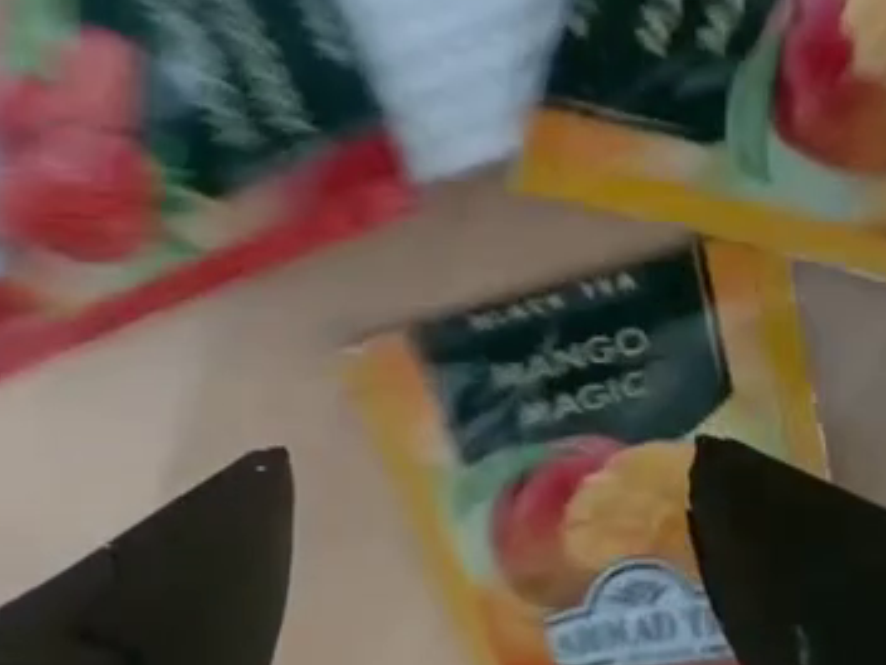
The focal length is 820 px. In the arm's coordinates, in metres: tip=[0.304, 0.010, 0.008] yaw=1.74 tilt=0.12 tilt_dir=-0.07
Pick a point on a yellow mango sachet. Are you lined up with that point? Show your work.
Yellow mango sachet: at (605, 464)
Spot straight below the gripper: (481, 427)
Gap right in the image ≈ 0.018 m
Gap up in the image ≈ -0.006 m
Image right, in the arm's axes = (cos(yaw), sin(yaw)) = (cos(1.74), sin(1.74)) = (-0.168, 0.986)
Image up, in the arm's axes = (-sin(yaw), cos(yaw)) = (-0.986, -0.168)
Move = gap right · image right + gap up · image up = 0.018 · (-0.168, 0.986) + (-0.006) · (-0.986, -0.168) = (0.003, 0.019) m
Goal = tip + move = (0.304, 0.010) + (0.003, 0.019) = (0.307, 0.029) m
Distance to move = √(0.003² + 0.019²) = 0.019 m
Lined up (within 0.02 m)? 0.019 < 0.02, so yes
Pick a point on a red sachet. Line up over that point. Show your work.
Red sachet: at (28, 112)
Spot straight below the gripper: (481, 427)
Gap right in the image ≈ -0.054 m
Gap up in the image ≈ 0.046 m
Image right, in the arm's axes = (cos(yaw), sin(yaw)) = (cos(1.74), sin(1.74)) = (-0.168, 0.986)
Image up, in the arm's axes = (-sin(yaw), cos(yaw)) = (-0.986, -0.168)
Move = gap right · image right + gap up · image up = -0.054 · (-0.168, 0.986) + 0.046 · (-0.986, -0.168) = (-0.036, -0.061) m
Goal = tip + move = (0.304, 0.010) + (-0.036, -0.061) = (0.268, -0.051) m
Distance to move = √((-0.036)² + (-0.061)²) = 0.071 m
Lined up before the move (within 0.02 m)? 0.071 ≥ 0.02, so no
